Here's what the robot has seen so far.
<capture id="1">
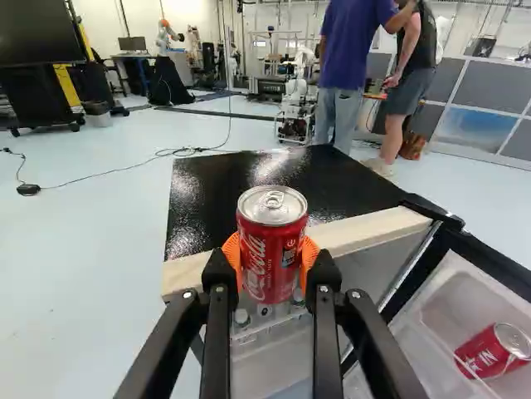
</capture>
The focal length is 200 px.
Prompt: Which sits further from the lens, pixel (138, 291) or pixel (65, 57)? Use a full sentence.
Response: In this photo, of pixel (65, 57) and pixel (138, 291), the more distant one is pixel (65, 57).

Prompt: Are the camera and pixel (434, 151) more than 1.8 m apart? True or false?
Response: true

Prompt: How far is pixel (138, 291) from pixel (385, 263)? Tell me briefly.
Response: Between pixel (138, 291) and pixel (385, 263), the distance is 1.16 m.

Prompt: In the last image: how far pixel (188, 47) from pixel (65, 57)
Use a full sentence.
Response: The segment joining pixel (188, 47) and pixel (65, 57) has a length of 5.30 m.

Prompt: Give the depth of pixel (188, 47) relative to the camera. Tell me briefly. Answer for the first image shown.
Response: Along the camera's viewing axis, pixel (188, 47) is 6.46 m out.

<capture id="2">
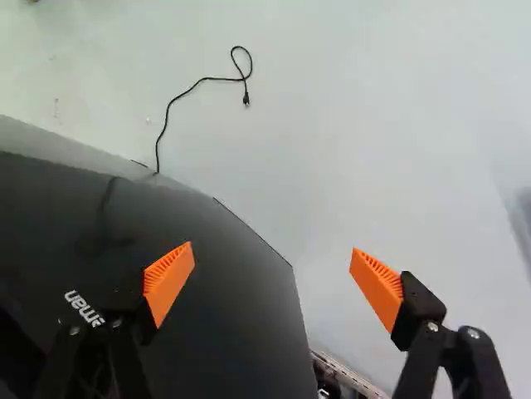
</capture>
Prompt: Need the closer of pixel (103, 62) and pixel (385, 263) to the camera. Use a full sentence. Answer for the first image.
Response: Comparing pixel (103, 62) with pixel (385, 263), the nearer to the camera is pixel (385, 263).

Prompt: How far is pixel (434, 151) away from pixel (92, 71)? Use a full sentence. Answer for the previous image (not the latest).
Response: Measured in 3D, the distance from pixel (434, 151) to pixel (92, 71) is 5.40 m.

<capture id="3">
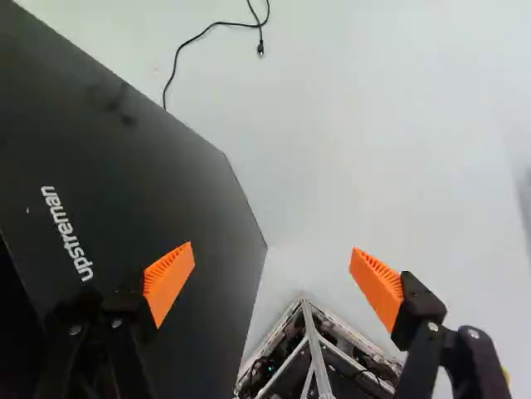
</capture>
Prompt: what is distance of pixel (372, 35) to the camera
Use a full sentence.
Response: Relative to the camera, pixel (372, 35) sits at a depth of 0.83 m.

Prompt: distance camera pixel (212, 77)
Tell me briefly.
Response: Judging by eye, pixel (212, 77) is 0.86 m from the camera.

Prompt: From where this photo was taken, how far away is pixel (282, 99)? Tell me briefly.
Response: Pixel (282, 99) appears at a camera distance of 0.86 m.

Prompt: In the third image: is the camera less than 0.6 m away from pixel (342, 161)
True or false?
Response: false

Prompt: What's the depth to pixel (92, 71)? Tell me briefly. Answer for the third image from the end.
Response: In camera coordinates, pixel (92, 71) has a depth of 2.99 m.

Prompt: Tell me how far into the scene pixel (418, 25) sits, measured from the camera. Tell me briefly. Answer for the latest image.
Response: The distance between the lens and pixel (418, 25) is 0.82 m.

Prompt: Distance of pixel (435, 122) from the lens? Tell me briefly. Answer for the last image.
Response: The distance between the lens and pixel (435, 122) is 0.84 m.

